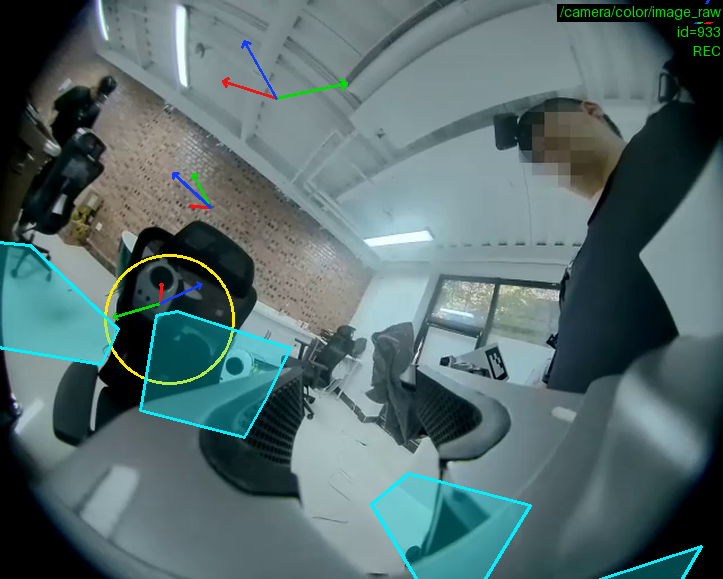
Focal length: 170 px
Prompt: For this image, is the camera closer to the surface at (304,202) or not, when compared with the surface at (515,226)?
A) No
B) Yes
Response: A

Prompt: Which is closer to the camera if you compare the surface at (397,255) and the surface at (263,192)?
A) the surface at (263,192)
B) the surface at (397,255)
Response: A

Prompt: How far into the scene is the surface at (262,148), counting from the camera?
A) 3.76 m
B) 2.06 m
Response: B

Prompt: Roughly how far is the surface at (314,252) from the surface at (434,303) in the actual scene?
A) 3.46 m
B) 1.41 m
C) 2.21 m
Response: C

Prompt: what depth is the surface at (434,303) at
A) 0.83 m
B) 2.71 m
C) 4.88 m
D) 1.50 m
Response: B

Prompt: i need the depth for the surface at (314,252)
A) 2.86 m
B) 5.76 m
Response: A

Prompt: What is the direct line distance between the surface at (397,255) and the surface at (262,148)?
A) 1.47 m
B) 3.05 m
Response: B

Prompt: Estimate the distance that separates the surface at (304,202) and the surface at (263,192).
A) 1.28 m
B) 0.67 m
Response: B

